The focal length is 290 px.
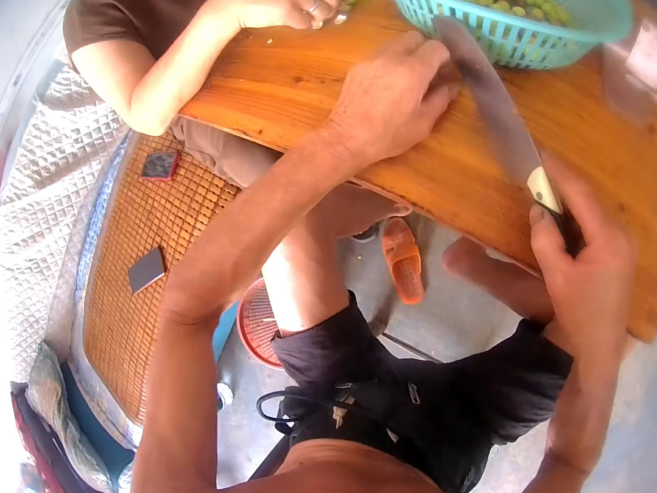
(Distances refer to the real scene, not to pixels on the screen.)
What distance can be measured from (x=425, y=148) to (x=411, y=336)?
2.390 feet

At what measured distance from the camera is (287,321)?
40.2 cm

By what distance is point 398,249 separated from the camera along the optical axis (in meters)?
0.841

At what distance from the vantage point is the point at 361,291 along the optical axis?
3.023ft

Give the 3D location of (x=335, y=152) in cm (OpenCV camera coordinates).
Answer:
(0.5, -7.2, 21.7)

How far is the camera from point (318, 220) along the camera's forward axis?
389mm

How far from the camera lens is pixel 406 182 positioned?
0.796 feet

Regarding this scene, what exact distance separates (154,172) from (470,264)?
120.6 cm

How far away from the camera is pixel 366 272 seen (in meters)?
0.921

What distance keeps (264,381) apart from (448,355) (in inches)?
26.09

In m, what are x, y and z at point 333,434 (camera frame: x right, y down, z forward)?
(0.002, 0.274, 0.365)

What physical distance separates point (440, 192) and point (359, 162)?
0.074 m

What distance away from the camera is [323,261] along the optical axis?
1.292 ft

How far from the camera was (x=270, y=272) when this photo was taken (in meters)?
0.382

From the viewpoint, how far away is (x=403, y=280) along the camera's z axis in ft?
2.811

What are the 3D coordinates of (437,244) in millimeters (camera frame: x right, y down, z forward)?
(322, -6, 829)
